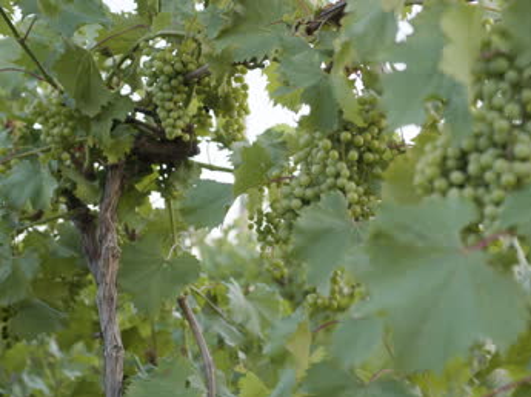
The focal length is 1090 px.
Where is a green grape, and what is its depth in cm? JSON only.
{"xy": [325, 176], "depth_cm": 106.6}
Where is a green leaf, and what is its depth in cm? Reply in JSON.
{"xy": [437, 283], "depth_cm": 73.0}
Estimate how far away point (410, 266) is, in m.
0.743
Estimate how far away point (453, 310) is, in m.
0.722
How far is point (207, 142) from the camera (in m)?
1.456
